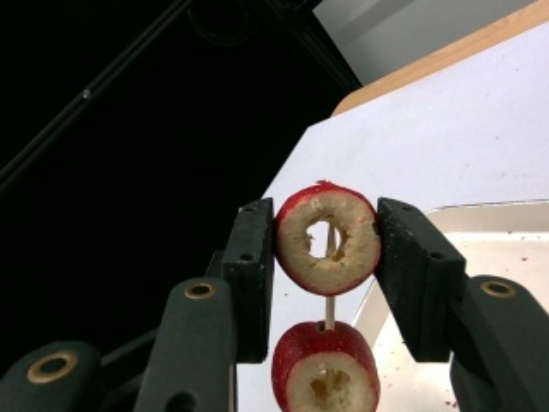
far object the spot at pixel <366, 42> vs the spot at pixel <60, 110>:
The spot at pixel <366, 42>.
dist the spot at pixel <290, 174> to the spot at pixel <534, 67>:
33 centimeters.
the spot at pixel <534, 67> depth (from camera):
28 centimeters.
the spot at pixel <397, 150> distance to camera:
36 centimeters.
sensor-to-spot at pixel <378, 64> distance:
151 centimeters.
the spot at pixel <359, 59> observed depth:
153 centimeters.
